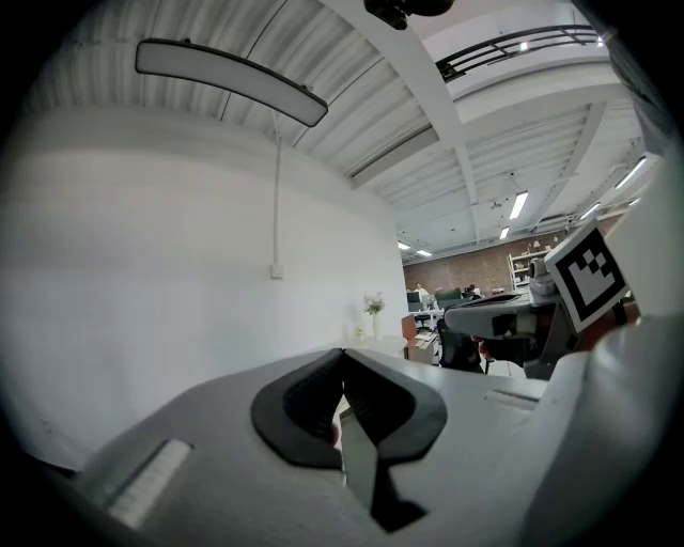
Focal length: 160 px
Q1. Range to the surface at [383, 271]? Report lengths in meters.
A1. 2.002m.

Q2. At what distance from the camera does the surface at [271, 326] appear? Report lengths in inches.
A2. 37.7in.

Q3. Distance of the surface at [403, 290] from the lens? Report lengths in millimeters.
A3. 2342mm.

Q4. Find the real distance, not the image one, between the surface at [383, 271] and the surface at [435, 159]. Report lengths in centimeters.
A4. 161.6cm.

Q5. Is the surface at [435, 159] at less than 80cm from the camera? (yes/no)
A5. No.

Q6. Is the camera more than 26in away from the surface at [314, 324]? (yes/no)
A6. Yes.

